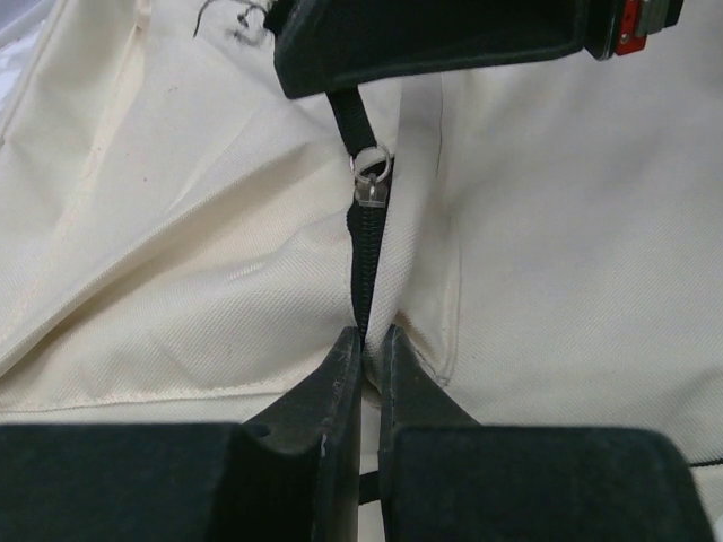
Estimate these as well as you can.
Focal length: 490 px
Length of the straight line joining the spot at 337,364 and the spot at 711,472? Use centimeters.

12.9

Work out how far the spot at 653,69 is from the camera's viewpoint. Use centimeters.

20.4

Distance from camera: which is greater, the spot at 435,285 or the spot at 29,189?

spot at 29,189

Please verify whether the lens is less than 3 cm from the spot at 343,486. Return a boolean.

false

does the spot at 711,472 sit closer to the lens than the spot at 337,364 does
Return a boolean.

false

